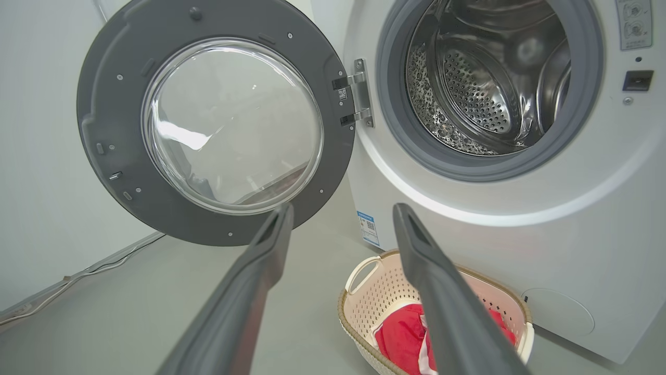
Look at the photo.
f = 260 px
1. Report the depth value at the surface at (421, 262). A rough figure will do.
roughly 0.08 m
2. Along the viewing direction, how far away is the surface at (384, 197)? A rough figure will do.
roughly 0.61 m
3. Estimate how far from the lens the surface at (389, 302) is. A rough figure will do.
roughly 0.58 m
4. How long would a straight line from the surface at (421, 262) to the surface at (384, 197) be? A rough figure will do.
roughly 0.54 m
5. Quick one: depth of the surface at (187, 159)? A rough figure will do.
roughly 0.41 m
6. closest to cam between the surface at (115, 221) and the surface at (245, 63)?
the surface at (245, 63)
